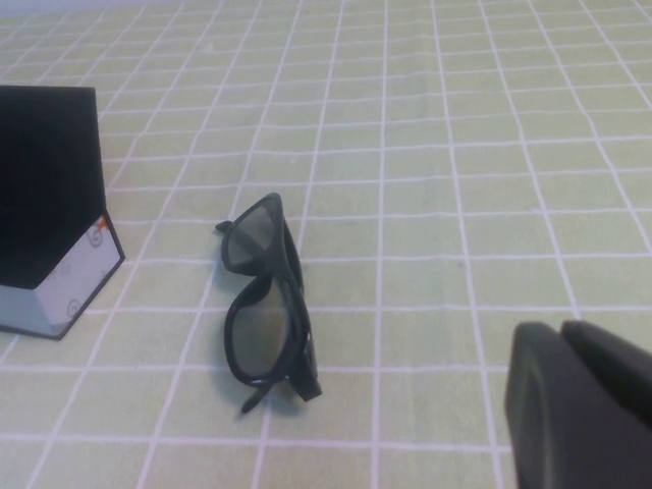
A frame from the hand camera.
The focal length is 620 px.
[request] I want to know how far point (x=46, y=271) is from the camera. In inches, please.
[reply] 12.8 in
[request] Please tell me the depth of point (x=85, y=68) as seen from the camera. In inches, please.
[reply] 25.5 in
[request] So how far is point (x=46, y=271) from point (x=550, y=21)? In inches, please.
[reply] 20.1 in
